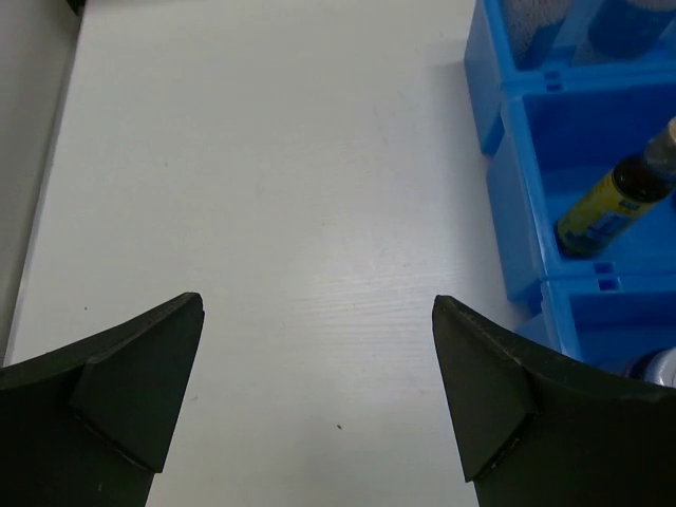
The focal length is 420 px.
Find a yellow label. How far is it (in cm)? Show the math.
Pixel: (602, 216)
Endpoints: (584, 197), (618, 233)
Size in pixels = √((618 - 584)² + (233 - 197)²) = 50 px
Real size ≈ 3.6 cm
Depth = focal length × real size / size in pixels = 420 × 3.6 / 50 = 30.2 cm
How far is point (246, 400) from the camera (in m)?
0.353
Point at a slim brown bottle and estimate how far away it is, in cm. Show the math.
Pixel: (641, 180)
Endpoints: (609, 172), (643, 214)
Size in pixels = √((643 - 609)² + (214 - 172)²) = 54 px
Real size ≈ 3.6 cm
Depth = focal length × real size / size in pixels = 420 × 3.6 / 54 = 28.0 cm
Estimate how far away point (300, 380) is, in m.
0.354
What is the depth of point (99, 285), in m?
0.406
